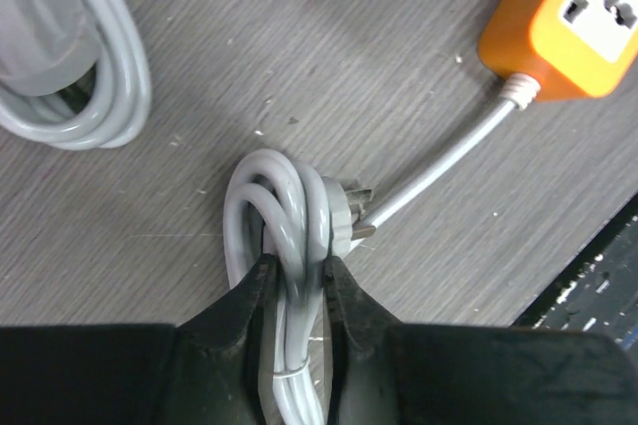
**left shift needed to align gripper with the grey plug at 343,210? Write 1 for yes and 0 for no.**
0

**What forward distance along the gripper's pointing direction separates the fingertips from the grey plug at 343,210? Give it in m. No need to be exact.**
Approximately 0.01 meters.

